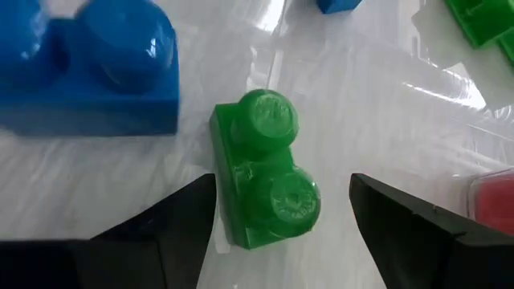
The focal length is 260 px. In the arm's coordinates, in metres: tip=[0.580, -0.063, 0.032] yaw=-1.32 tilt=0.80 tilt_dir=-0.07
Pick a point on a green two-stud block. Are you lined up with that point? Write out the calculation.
Green two-stud block: pixel (263, 167)
Going straight down, the gripper lands at: (280, 188)
Error right in the picture ≈ -0.010 m
Error up in the picture ≈ 0.007 m
Picture right, in the arm's axes = (cos(yaw), sin(yaw)) = (cos(-1.32), sin(-1.32)) = (0.248, -0.969)
Picture up, in the arm's axes = (-sin(yaw), cos(yaw)) = (0.969, 0.248)
Move = error right · picture right + error up · picture up = -0.010 · (0.248, -0.969) + 0.007 · (0.969, 0.248) = (0.004, 0.011) m
Goal = tip + move = (0.580, -0.063) + (0.004, 0.011) = (0.584, -0.052) m
Distance to move = √(0.004² + 0.011²) = 0.012 m
Lined up (within 0.02 m)? 0.012 < 0.02, so yes
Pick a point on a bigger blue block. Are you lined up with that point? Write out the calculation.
Bigger blue block: pixel (88, 76)
Going straight down, the gripper lands at: (280, 188)
Error right in the picture ≈ -0.074 m
Error up in the picture ≈ 0.027 m
Picture right, in the arm's axes = (cos(yaw), sin(yaw)) = (cos(-1.32), sin(-1.32)) = (0.248, -0.969)
Picture up, in the arm's axes = (-sin(yaw), cos(yaw)) = (0.969, 0.248)
Move = error right · picture right + error up · picture up = -0.074 · (0.248, -0.969) + 0.027 · (0.969, 0.248) = (0.008, 0.078) m
Goal = tip + move = (0.580, -0.063) + (0.008, 0.078) = (0.588, 0.015) m
Distance to move = √(0.008² + 0.078²) = 0.078 m
Lined up (within 0.02 m)? 0.078 ≥ 0.02, so no
